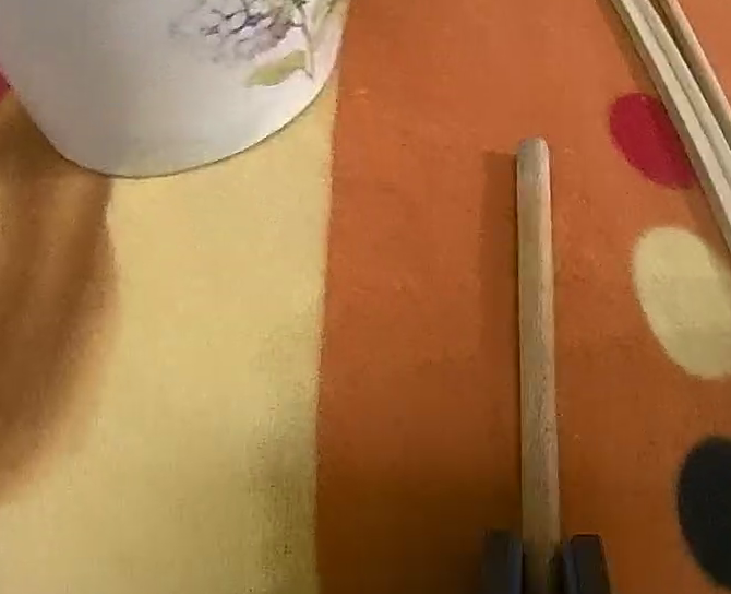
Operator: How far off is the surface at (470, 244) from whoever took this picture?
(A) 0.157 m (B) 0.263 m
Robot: A
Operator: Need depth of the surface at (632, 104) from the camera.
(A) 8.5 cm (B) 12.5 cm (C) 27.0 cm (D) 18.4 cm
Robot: D
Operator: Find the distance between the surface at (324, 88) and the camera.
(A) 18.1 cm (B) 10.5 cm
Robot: A
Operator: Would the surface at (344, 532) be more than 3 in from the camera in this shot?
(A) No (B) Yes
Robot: B
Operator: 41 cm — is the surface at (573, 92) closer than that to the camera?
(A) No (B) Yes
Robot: B
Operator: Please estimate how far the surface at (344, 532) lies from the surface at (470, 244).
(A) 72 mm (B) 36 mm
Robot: A
